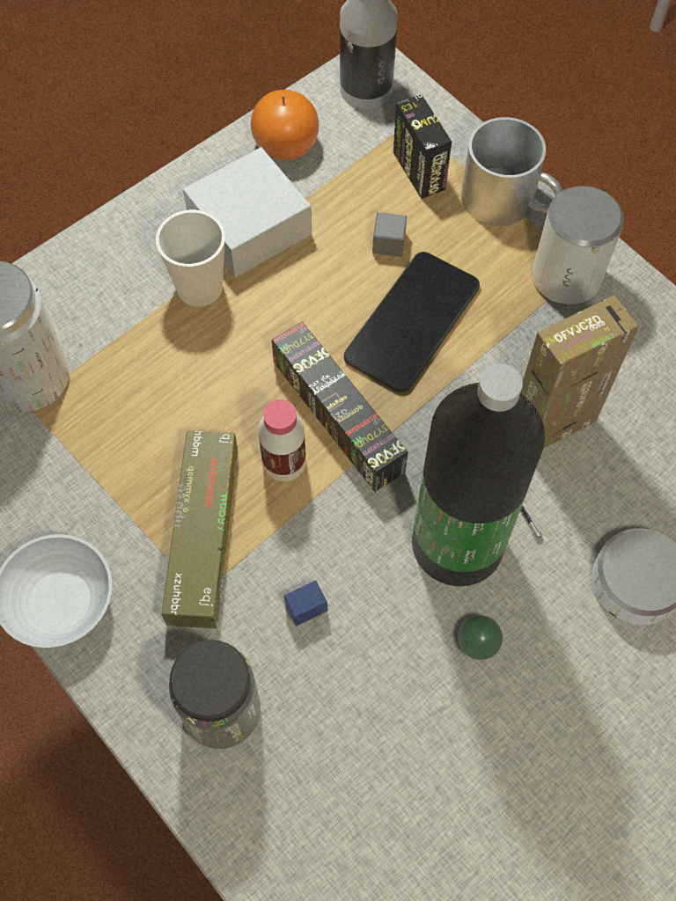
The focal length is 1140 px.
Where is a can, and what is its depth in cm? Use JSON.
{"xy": [576, 245], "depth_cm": 110.5}
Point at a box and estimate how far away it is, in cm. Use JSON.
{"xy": [339, 406], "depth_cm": 109.4}
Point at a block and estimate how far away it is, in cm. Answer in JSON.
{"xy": [305, 603], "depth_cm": 102.9}
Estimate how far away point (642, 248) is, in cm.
233.7
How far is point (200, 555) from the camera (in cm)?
103.9
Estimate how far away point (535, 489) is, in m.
1.11
